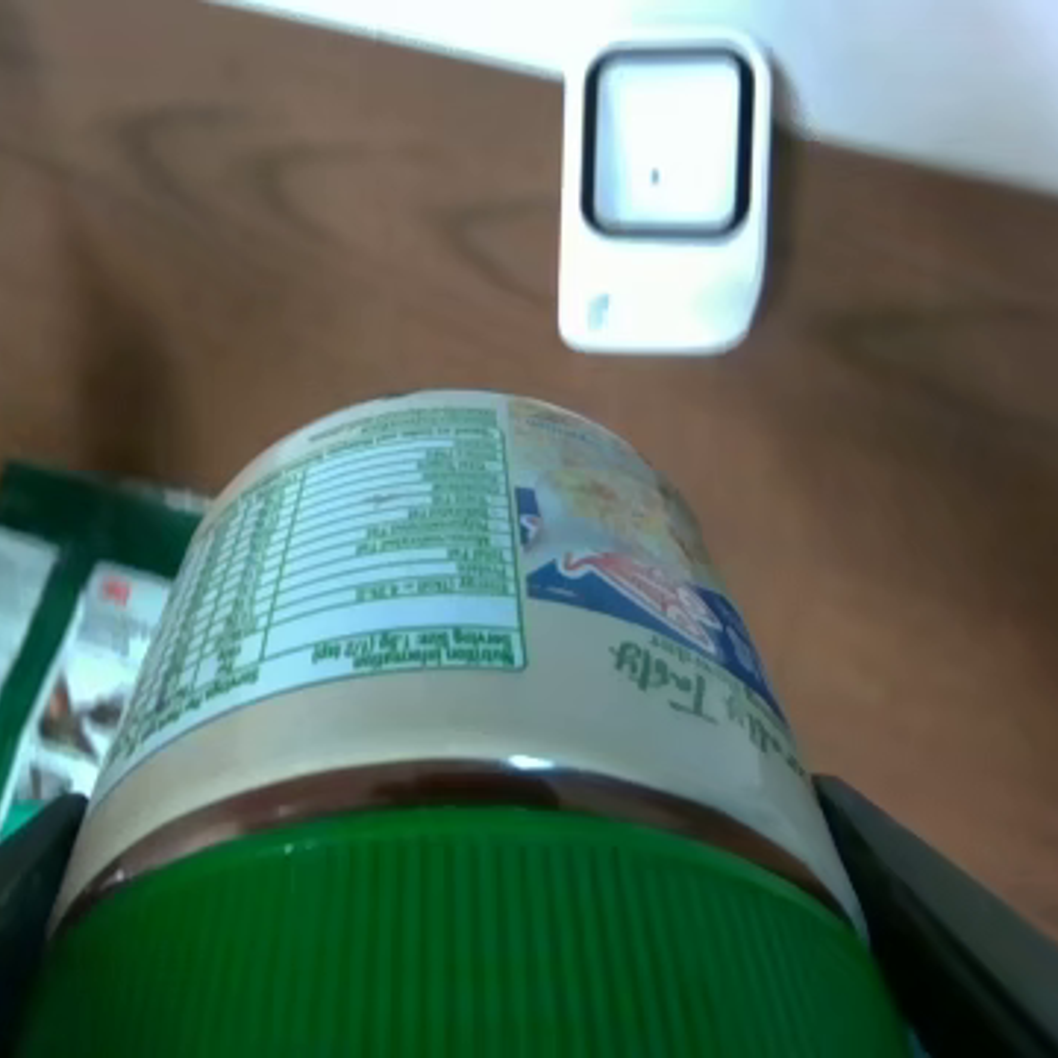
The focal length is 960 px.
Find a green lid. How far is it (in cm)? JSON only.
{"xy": [415, 930], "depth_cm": 5.5}
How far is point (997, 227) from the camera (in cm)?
46.8
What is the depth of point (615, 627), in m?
0.08
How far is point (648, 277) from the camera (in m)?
0.43
